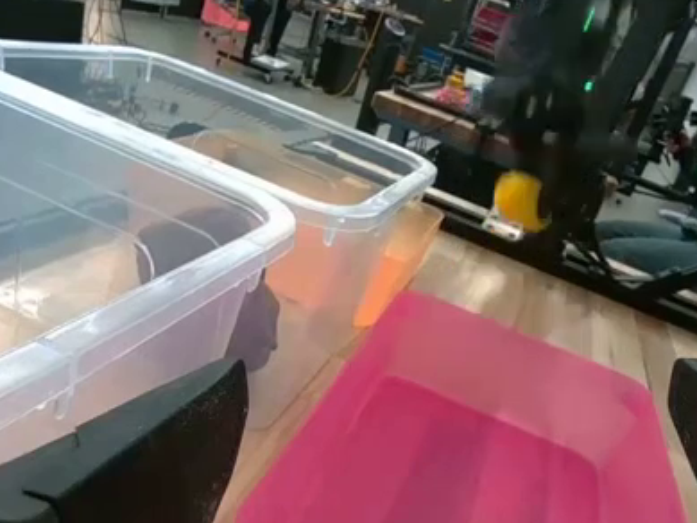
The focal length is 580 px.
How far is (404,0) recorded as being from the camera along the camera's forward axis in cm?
354.4

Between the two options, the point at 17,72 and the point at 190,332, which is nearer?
the point at 190,332

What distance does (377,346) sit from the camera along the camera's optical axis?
374 millimetres

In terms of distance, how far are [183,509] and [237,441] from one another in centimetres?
2.1

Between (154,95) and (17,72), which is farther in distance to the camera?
(154,95)

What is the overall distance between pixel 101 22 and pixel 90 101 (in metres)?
4.024

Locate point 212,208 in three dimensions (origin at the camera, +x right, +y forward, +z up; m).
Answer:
(-0.060, 0.270, 0.023)

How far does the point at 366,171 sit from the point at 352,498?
0.749 feet

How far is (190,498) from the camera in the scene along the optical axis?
8.7cm

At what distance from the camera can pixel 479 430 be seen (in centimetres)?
39.3

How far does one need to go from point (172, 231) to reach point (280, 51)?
448.9 centimetres

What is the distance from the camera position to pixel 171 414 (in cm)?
8.3

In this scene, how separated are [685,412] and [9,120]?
326mm

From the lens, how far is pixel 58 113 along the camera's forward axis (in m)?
0.289

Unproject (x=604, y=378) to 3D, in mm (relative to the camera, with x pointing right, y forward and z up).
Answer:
(177, 381, -81)

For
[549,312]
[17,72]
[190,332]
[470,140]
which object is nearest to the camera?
[190,332]

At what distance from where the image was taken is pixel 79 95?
42.2 centimetres

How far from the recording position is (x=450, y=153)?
1778 mm

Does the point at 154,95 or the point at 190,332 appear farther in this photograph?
the point at 154,95

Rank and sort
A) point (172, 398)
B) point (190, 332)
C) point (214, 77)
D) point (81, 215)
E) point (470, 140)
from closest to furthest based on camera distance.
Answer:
point (172, 398) < point (190, 332) < point (81, 215) < point (214, 77) < point (470, 140)

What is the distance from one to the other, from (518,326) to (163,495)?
1.717 feet

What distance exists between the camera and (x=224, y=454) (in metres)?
0.099

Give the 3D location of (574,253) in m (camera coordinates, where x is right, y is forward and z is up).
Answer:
(0.298, 0.738, 0.011)
